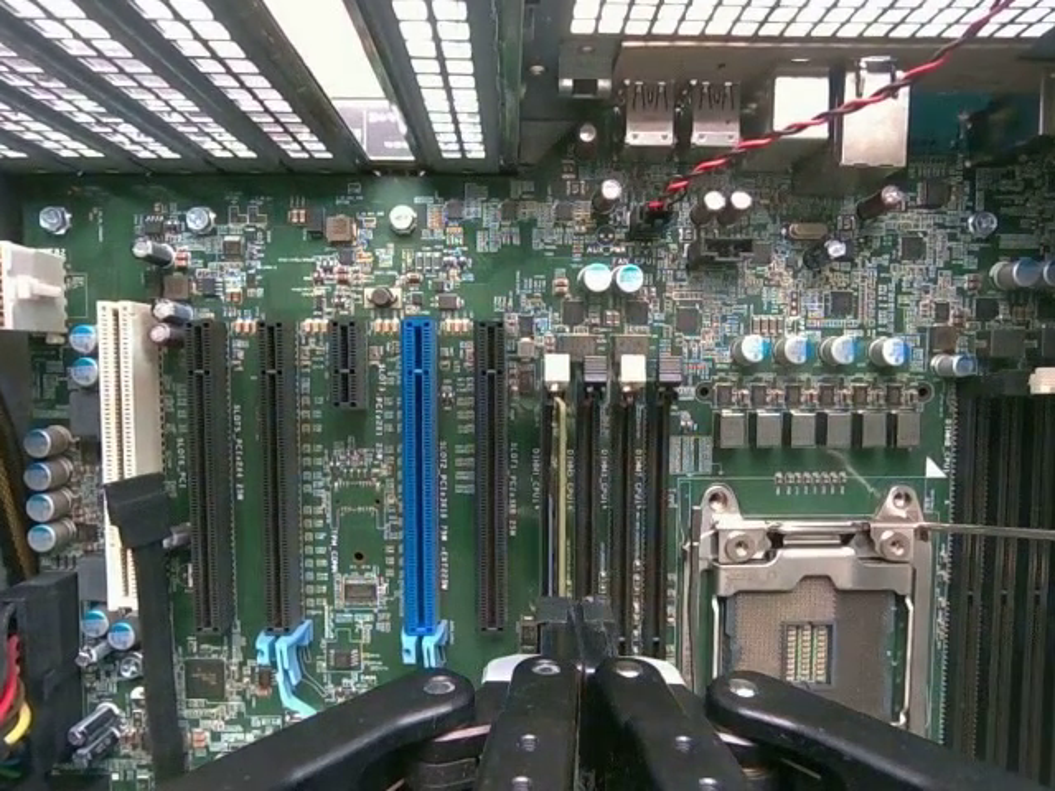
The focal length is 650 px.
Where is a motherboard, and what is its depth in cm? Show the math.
Pixel: (431, 404)
Edges: (65, 483), (954, 442)
Span in the image = √((954 - 65)² + (483 - 442)²) = 890 px
Physical span ≈ 26.7 cm
Distance from the camera = focal length · physical span / span in the image = 650 · 26.7 / 890 = 19.5 cm
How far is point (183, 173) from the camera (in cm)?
18.6
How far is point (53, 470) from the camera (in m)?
0.185
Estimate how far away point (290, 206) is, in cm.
18.8
